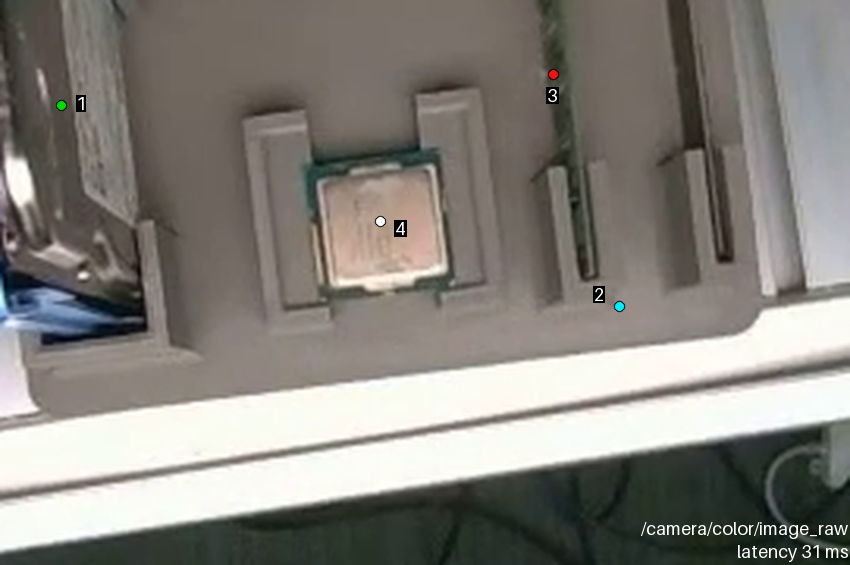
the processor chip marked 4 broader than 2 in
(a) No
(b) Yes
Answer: a
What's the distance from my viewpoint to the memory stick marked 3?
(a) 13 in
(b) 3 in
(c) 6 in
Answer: a
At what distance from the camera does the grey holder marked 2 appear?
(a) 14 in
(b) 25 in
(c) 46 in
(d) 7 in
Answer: a
